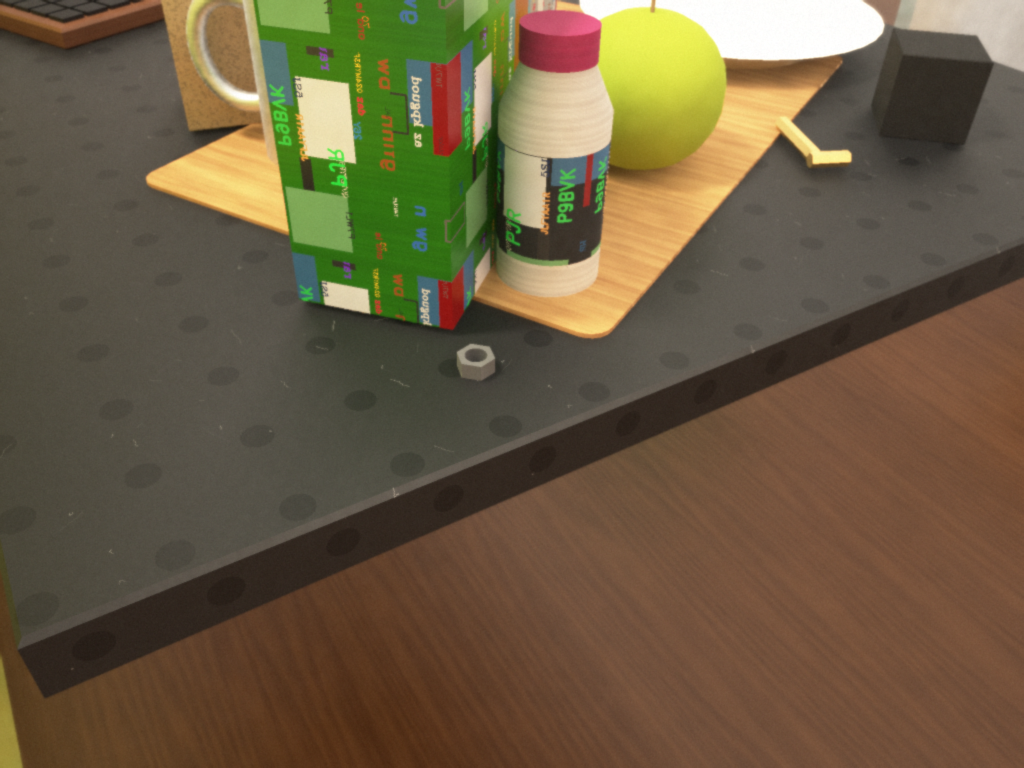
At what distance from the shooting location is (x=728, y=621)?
118.8cm

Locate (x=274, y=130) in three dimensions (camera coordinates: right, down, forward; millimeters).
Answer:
(-85, -91, 317)

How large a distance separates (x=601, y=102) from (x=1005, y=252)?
0.222m

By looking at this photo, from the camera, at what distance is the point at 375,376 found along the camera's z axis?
0.330 metres

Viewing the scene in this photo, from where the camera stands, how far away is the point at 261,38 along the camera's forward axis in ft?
0.974

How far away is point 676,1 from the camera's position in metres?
0.679

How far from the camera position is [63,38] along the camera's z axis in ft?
1.917

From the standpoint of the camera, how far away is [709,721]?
42.29 inches

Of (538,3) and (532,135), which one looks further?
(538,3)

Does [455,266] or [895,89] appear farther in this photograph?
[895,89]

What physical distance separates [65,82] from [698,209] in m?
0.397

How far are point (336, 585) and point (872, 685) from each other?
71.1 cm

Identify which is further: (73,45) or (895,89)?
(73,45)

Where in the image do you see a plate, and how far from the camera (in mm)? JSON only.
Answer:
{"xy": [769, 27], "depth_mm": 644}

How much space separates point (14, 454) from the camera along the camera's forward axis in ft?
0.962

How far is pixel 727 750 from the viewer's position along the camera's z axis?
1.046 meters

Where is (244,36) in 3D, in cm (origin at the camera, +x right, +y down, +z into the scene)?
(-14.2, -18.4, 47.0)

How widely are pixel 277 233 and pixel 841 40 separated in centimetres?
41.5

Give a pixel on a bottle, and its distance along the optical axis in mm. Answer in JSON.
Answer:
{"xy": [553, 157], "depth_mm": 331}
